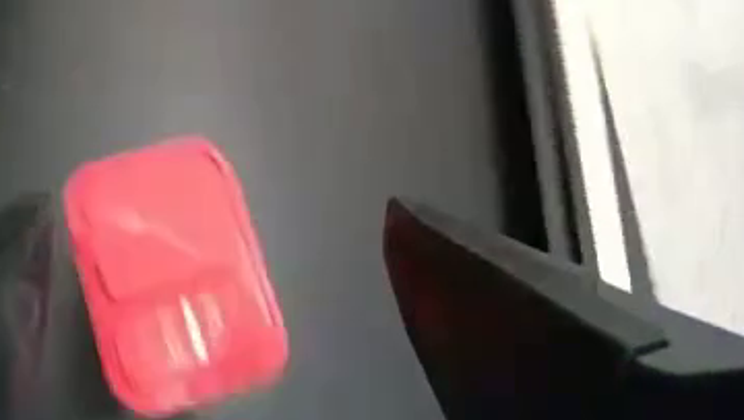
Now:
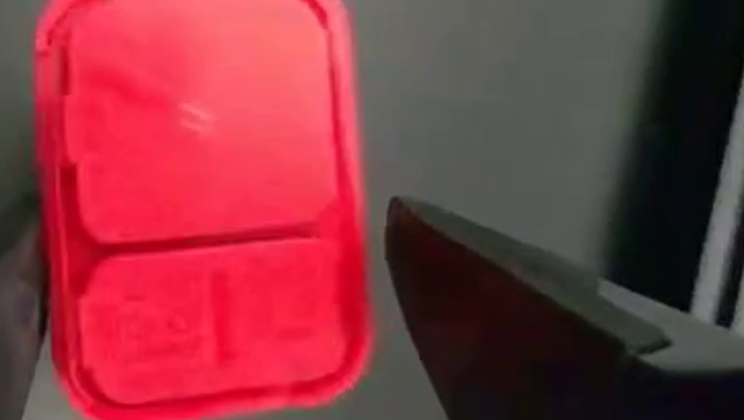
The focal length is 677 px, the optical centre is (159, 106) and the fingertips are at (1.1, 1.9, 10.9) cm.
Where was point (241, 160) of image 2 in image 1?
[185, 245]
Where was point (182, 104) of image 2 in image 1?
[149, 223]
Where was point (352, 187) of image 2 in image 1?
[247, 248]
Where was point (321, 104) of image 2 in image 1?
[227, 211]
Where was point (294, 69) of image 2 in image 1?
[207, 195]
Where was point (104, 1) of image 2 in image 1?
[104, 176]
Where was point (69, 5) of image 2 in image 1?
[78, 181]
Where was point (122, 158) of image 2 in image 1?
[121, 254]
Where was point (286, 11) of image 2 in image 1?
[196, 165]
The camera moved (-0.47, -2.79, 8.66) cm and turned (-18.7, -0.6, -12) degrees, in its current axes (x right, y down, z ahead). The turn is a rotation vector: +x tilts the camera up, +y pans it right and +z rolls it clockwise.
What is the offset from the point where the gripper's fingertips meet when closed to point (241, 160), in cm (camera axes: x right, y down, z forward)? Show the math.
Same point in image 1: (185, 245)
Lens distortion: small
With the camera's turn undone = (185, 245) rotated by (18.7, 0.6, 12) degrees = (186, 26)
Shift in y = 26 - 160 = -134 px
Pixels from centre = 26 - 106 = -80 px
Depth = (focal length * move down - pixels from centre * move ahead) / shift = (677 * (-2.79) - (-80) * 8.66) / (-134) = (-1888.83 - (-692.8)) / (-134) = -1196.03 / (-134) = 8.9 cm
Right of the camera = (x - centre x) * depth / focal length = (241 - 159) * 8.9 / 677 = 1.1 cm
Down from the camera = (y - centre y) * depth / focal length = (160 - 106) * 8.9 / 677 = 0.7 cm
Offset = (right, down, depth) - fingertips = (1.1, 0.7, 8.9) - (1.1, 1.9, 10.9) = (0.0, -1.2, -2.0) cm
Would the fingertips close on that exact spot? maybe
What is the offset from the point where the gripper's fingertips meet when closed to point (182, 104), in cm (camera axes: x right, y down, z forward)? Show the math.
Same point in image 1: (149, 223)
Lens distortion: small
With the camera's turn undone = (149, 223) rotated by (18.7, 0.6, 12) degrees = (155, -2)
Shift in y = -2 - 104 = -106 px
Pixels from centre = -2 - 106 = -108 px
Depth = (focal length * move down - pixels from centre * move ahead) / shift = (677 * (-2.79) - (-108) * 8.66) / (-106) = (-1888.83 - (-935.28)) / (-106) = -953.55 / (-106) = 9.0 cm
Right of the camera = (x - centre x) * depth / focal length = (182 - 159) * 9.0 / 677 = 0.3 cm
Down from the camera = (y - centre y) * depth / focal length = (104 - 106) * 9.0 / 677 = 0.0 cm
Offset = (right, down, depth) - fingertips = (0.3, 0.0, 9.0) - (1.1, 1.9, 10.9) = (-0.8, -1.9, -1.9) cm
Would the fingertips close on that exact spot? no
